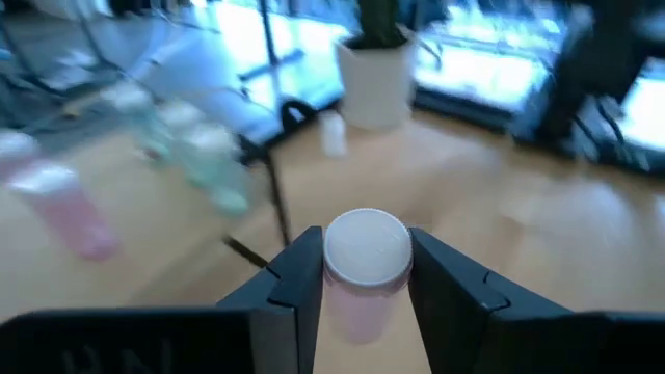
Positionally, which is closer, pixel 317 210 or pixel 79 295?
pixel 79 295

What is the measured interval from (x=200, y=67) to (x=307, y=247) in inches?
133.92

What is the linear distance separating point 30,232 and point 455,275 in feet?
0.970

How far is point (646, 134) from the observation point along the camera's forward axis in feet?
1.770

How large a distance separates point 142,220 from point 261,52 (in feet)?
11.093

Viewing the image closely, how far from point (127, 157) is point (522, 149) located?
560 millimetres

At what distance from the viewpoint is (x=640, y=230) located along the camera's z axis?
41.5 cm

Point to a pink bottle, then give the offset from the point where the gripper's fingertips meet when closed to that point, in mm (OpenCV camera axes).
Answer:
[363, 272], offset (-2, 4, -16)

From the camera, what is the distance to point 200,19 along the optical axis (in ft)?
13.291

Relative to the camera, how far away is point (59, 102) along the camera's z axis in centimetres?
259.6

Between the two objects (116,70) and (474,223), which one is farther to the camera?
(116,70)

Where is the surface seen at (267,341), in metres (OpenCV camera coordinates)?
(-0.010, 0.022, 0.048)

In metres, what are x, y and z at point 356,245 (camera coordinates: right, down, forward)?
(0.006, 0.016, 0.099)

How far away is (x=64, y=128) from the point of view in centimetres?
233.0

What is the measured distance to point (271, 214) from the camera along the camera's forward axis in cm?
45.3

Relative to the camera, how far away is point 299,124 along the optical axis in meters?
0.611

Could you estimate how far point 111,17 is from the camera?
13.872 ft

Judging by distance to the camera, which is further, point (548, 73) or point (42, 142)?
point (42, 142)
